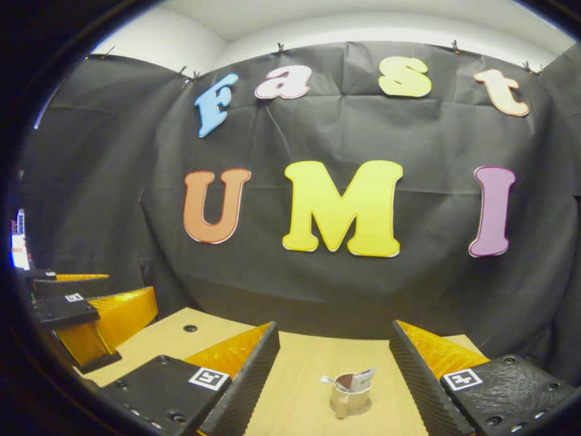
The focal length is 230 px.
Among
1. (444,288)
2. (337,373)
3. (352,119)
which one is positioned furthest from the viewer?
(352,119)

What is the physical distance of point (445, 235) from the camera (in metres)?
0.499

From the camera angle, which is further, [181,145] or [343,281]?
[181,145]

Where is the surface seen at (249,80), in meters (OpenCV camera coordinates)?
(-0.216, -0.666, 0.776)

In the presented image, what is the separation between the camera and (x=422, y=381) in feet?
0.199

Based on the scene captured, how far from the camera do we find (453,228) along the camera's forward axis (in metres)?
0.489

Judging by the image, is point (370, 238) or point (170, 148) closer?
point (370, 238)

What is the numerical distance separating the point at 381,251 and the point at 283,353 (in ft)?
1.481

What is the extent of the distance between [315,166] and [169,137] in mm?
725

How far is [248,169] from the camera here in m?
0.736

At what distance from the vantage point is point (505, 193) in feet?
1.335

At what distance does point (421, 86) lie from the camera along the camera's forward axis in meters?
0.553

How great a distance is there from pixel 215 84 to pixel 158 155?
1.469ft

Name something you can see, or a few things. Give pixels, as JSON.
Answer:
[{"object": "toothpaste tube", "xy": [365, 378]}, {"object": "white toothbrush", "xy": [328, 380]}, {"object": "wooden desktop", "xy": [302, 417]}]

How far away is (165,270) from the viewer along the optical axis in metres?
0.850

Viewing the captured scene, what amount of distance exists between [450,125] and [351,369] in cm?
88.7

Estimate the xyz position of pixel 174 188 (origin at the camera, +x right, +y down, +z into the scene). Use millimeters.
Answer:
(-498, -141, 837)

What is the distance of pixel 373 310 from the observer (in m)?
0.570
